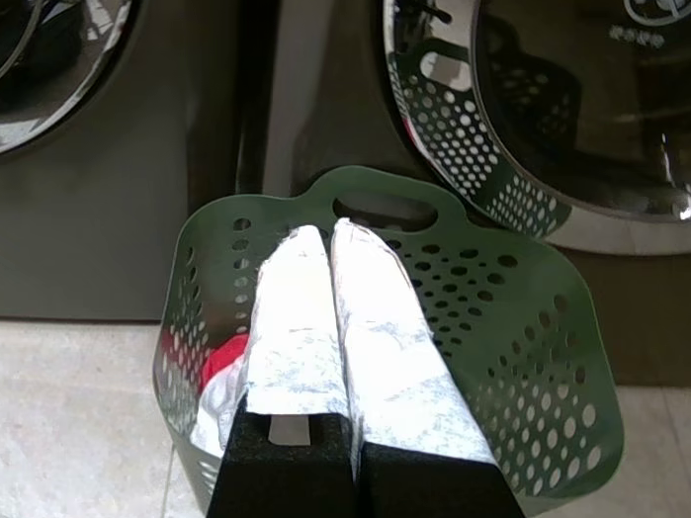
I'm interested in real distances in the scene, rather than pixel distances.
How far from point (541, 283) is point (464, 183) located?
0.482 feet

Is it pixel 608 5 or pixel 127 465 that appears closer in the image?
pixel 608 5

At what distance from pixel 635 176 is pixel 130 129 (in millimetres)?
480

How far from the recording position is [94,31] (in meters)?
0.51

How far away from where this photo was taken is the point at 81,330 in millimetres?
846

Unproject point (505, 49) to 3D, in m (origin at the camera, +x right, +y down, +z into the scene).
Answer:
(0.122, -0.162, 0.517)

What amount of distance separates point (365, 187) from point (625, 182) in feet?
0.80

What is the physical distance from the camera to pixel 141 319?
0.86 m

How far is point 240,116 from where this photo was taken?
627 millimetres

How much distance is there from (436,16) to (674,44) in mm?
185

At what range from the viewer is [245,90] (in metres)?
0.60

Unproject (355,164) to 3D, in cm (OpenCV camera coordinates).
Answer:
(0.8, -8.9, 61.1)

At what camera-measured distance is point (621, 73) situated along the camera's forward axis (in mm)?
545

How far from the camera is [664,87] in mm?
557

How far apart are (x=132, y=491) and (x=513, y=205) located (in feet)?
1.74

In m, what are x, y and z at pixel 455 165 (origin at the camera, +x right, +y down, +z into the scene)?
(0.097, -0.084, 0.595)

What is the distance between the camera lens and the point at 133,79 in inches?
22.08

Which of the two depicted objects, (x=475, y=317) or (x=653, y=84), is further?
(x=475, y=317)

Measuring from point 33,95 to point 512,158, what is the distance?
0.43 metres

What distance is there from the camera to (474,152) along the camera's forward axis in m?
0.58
